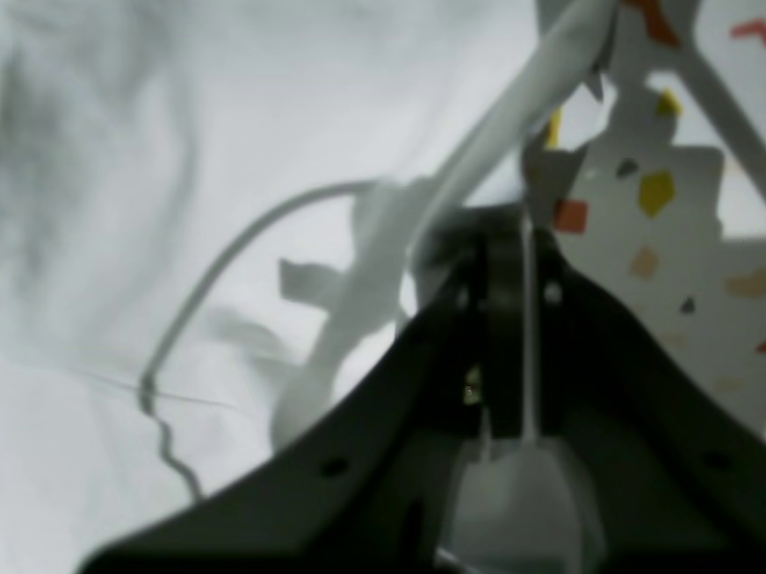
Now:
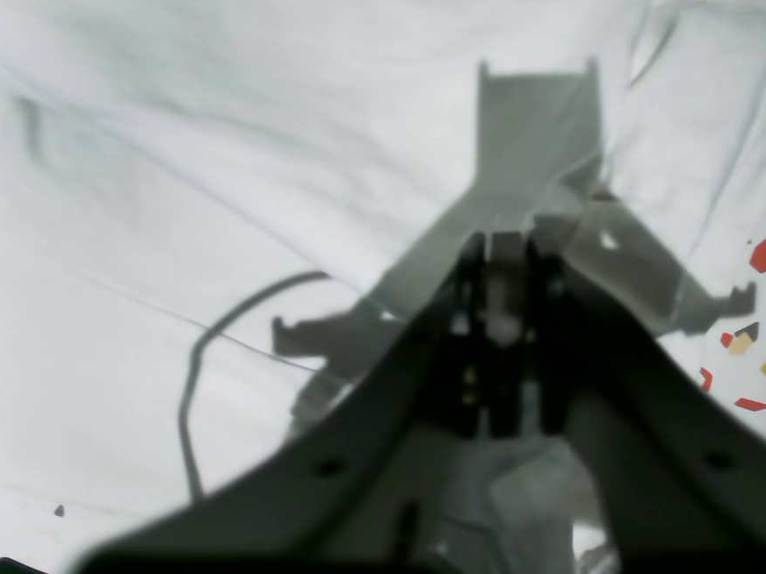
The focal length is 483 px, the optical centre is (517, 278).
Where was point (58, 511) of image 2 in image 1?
out of view
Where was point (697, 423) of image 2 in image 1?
on the gripper
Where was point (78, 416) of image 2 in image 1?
out of view
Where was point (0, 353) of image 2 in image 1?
out of view
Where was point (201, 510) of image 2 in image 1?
on the gripper
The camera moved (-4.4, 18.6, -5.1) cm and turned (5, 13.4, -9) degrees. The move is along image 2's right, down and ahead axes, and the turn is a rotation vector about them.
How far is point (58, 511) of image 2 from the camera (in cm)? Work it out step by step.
Same point in image 1: out of view, so can't triangulate
Depth by eye ≈ 16.9 cm
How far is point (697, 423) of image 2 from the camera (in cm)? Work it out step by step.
Same point in image 1: it moves with the camera, so can't triangulate
Depth by eye ≈ 6.4 cm
